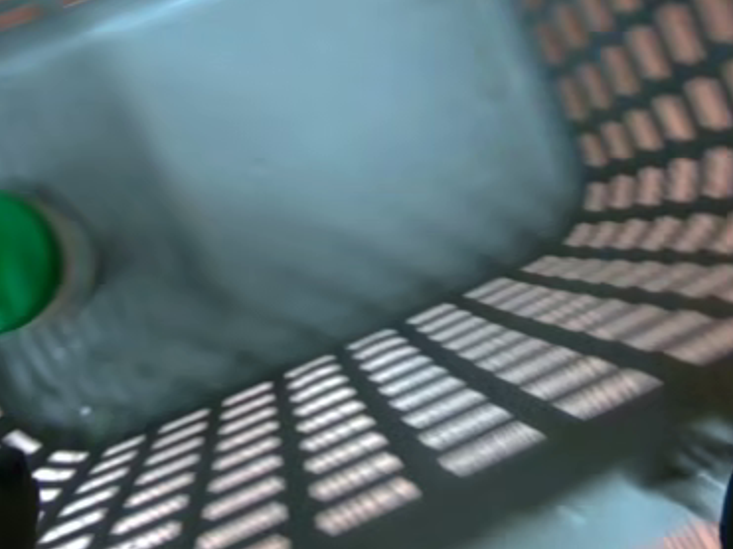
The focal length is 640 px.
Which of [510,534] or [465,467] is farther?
[465,467]

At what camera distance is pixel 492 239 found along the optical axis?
388 millimetres

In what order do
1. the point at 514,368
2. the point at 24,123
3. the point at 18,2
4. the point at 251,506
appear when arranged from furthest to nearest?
the point at 24,123 > the point at 18,2 > the point at 514,368 > the point at 251,506

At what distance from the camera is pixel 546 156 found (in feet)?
1.293

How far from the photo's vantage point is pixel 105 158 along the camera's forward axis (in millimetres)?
360

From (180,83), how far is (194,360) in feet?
0.523

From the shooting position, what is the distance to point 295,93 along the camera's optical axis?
1.232 ft

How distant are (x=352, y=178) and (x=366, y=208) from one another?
0.019m

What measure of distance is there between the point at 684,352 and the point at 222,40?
0.981 ft

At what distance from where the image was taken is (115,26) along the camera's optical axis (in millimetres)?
359

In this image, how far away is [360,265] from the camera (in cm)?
37.8

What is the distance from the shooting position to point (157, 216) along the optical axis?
1.193ft

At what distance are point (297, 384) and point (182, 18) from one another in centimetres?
21.9

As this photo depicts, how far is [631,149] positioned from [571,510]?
0.833 ft

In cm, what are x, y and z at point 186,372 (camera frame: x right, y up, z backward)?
(-10.3, -5.6, -36.4)

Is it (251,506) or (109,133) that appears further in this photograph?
(109,133)

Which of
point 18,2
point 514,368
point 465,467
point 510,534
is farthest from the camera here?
point 18,2

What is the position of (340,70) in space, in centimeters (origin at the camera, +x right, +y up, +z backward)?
(-1.5, 12.2, -37.9)

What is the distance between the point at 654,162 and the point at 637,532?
238mm

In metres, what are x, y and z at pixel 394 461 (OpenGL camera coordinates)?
(0.008, -0.056, -0.193)

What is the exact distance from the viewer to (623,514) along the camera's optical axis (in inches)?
5.46

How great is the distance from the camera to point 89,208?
359mm

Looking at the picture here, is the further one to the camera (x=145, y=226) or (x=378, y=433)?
(x=145, y=226)
